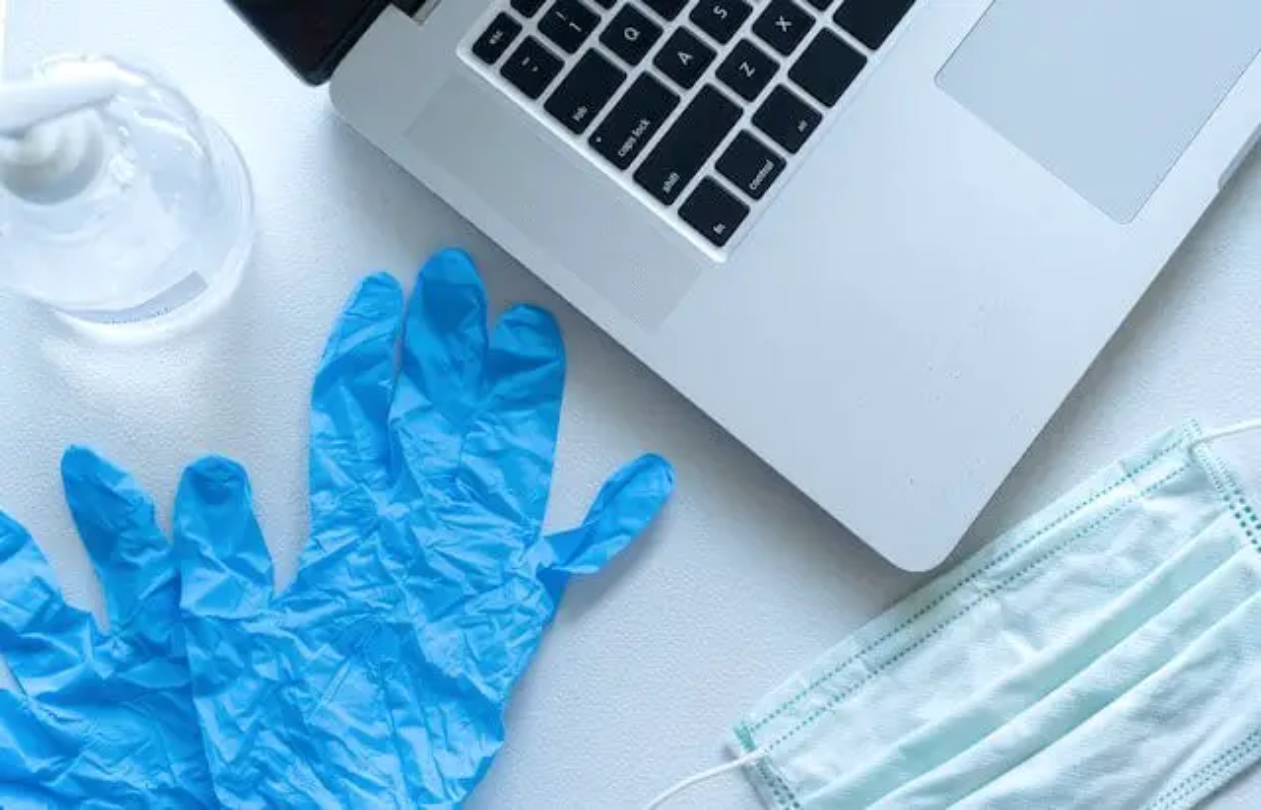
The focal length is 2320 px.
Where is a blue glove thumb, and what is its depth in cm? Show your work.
Pixel: (607, 521)
Endpoints: (546, 580), (668, 466)
Size in the image = sqrt((668 - 546)^2 + (580 - 466)^2) = 167 px
Physical size ≈ 5.7 cm
Depth = focal length * physical size / size in the image = 2320 * 5.7 / 167 = 79.2 cm
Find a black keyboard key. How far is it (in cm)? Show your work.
Pixel: (688, 144)
Endpoints: (651, 194), (726, 97)
Size in the image = sqrt((726 - 651)^2 + (194 - 97)^2) = 123 px
Physical size ≈ 3.9 cm
Depth = focal length * physical size / size in the image = 2320 * 3.9 / 123 = 73.6 cm
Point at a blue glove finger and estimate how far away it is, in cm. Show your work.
Pixel: (353, 406)
Endpoints: (326, 552), (379, 274)
Size in the image = sqrt((379 - 326)^2 + (552 - 274)^2) = 283 px
Physical size ≈ 9.7 cm
Depth = focal length * physical size / size in the image = 2320 * 9.7 / 283 = 79.5 cm
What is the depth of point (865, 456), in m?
0.75
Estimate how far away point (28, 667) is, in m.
0.78
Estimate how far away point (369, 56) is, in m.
0.76
